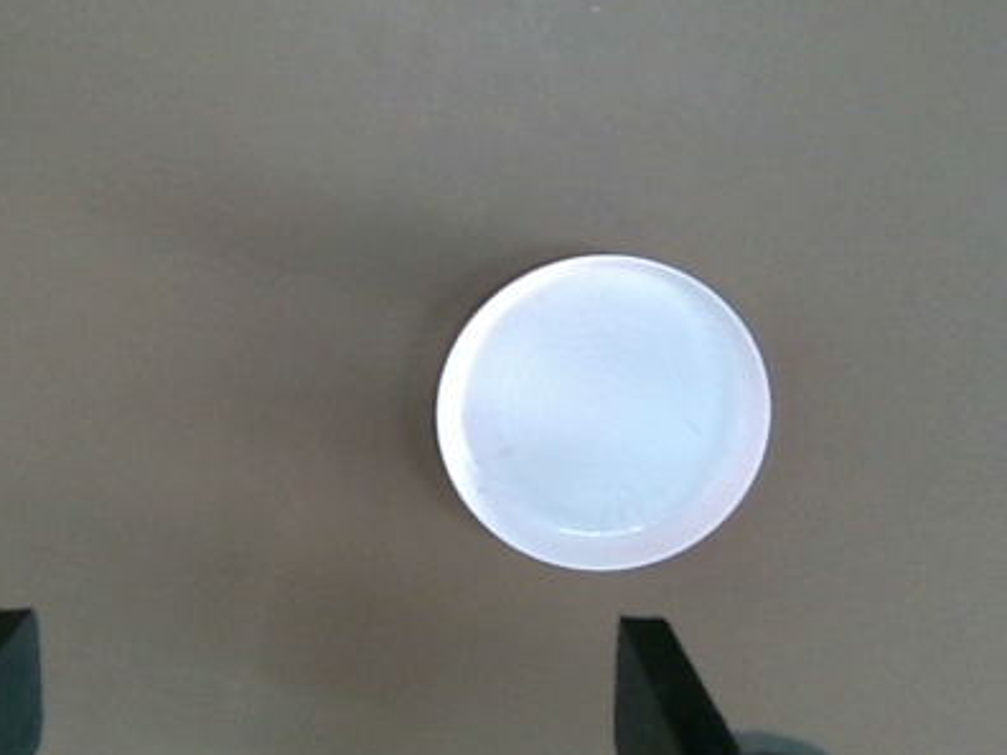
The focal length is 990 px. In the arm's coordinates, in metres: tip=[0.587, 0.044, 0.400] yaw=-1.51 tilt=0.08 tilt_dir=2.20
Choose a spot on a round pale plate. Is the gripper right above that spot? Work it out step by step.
Round pale plate: pixel (603, 397)
Going straight down, the gripper lands at: (424, 273)
Error right in the picture ≈ 0.102 m
Error up in the picture ≈ -0.072 m
Picture right, in the arm's axes = (cos(yaw), sin(yaw)) = (cos(-1.51), sin(-1.51)) = (0.061, -0.998)
Picture up, in the arm's axes = (-sin(yaw), cos(yaw)) = (0.998, 0.061)
Move = error right × picture right + error up × picture up = 0.102 × (0.061, -0.998) + (-0.072) × (0.998, 0.061) = (-0.066, -0.106) m
New position = tip + move = (0.587, 0.044) + (-0.066, -0.106) = (0.521, -0.062) m
Distance to move = √((-0.066)² + (-0.106)²) = 0.125 m
Lined up (within 0.02 m)? 0.125 ≥ 0.02, so no
